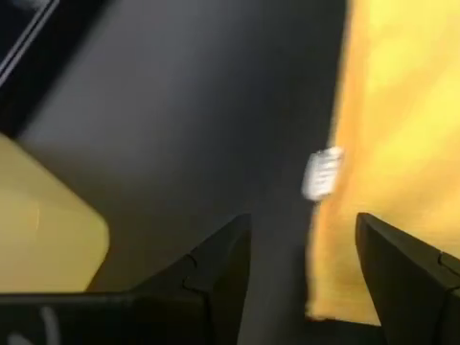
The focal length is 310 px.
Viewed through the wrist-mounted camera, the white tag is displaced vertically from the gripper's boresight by 1.5 centimeters up.
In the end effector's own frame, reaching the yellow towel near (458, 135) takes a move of 6.0 centimeters right, 2.9 centimeters up and 2.1 centimeters forward.
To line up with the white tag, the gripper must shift right.
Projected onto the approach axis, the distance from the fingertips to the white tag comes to 3.5 centimeters.
